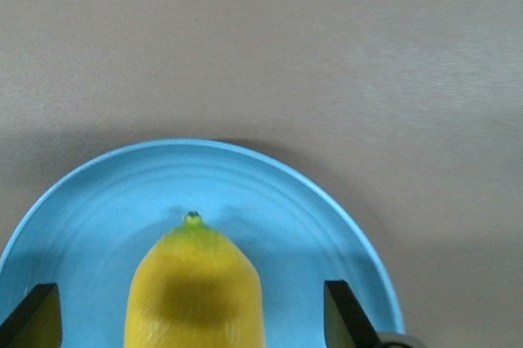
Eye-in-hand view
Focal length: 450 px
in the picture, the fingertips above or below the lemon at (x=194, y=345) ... Above.
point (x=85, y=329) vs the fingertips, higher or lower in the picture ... Lower.
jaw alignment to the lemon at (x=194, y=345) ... Right by 0.1 centimeters, down by 2.1 centimeters.
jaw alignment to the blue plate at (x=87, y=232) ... Left by 5.5 centimeters, up by 0.0 centimeters.
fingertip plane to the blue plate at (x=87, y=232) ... 5.6 centimeters.
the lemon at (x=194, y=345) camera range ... 16.3 centimeters.
